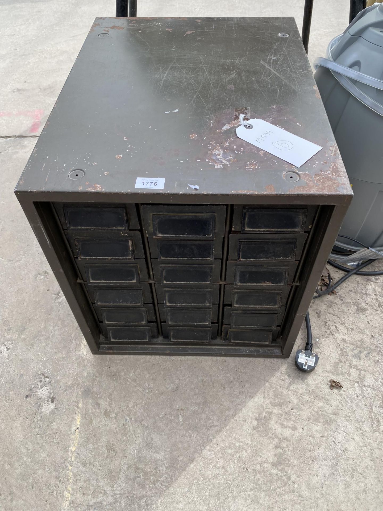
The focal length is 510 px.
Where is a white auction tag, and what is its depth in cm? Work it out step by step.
Pixel: (277, 141)
Opposite edges: (238, 126), (313, 155)
Size in pixels = √((313 − 238)² + (155 − 126)²) = 80 px
Actual size ≈ 10.8 cm
Distance from the camera = focal length × actual size / size in pixels = 510 × 10.8 / 80 = 68.8 cm
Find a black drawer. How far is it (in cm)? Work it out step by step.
Pixel: (184, 221)
Opposite edges: (144, 219), (223, 223)
Size in pixels = √((223 − 144)² + (223 − 219)²) = 79 px
Actual size ≈ 10.9 cm
Distance from the camera = focal length × actual size / size in pixels = 510 × 10.9 / 79 = 70.4 cm
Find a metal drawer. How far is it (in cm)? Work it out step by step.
Pixel: (273, 218)
Opposite edges: (233, 219), (313, 218)
Size in pixels = √((313 − 233)² + (219 − 218)²) = 80 px
Actual size ≈ 10.8 cm
Distance from the camera = focal length × actual size / size in pixels = 510 × 10.8 / 80 = 68.8 cm
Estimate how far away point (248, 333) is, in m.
0.910
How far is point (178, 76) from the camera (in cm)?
80.2
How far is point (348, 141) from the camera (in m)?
0.917
